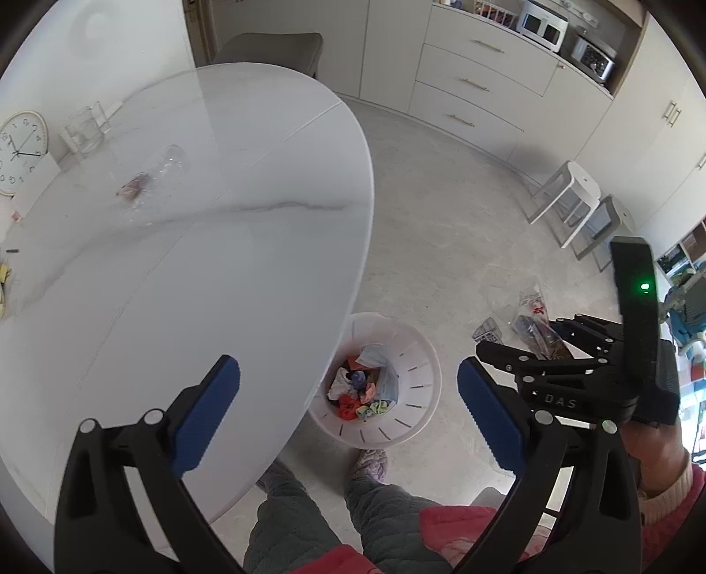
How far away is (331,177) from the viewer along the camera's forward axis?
348 mm

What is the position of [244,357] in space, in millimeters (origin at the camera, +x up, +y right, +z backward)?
(-68, -100, -244)

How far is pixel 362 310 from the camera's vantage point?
1.068 metres

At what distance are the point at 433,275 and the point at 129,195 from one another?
1124mm

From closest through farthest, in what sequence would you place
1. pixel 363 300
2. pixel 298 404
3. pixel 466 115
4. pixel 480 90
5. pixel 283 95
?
pixel 298 404
pixel 283 95
pixel 363 300
pixel 480 90
pixel 466 115

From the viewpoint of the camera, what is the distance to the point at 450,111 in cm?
146.7

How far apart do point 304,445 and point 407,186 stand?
132.3 cm

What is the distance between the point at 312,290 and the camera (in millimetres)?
278

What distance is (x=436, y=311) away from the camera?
109.0 centimetres

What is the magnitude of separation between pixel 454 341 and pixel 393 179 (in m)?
0.909

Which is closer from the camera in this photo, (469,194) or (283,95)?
(283,95)

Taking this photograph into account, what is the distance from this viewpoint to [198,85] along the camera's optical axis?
1.656 feet

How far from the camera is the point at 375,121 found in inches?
64.72

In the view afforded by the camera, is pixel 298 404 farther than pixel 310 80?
No

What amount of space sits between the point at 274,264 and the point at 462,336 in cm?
97.2

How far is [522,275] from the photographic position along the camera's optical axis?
47.36 inches

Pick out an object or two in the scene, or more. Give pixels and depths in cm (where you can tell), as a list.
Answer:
- white tabletop [247,247]: 29.5 cm
- grey floor [441,212]: 132.1 cm
- round clock [20,152]
- clear plastic wrapper [150,181]
- white bin [380,380]: 64.4 cm

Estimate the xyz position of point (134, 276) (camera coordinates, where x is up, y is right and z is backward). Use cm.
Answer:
(1.5, -27.4, -27.0)
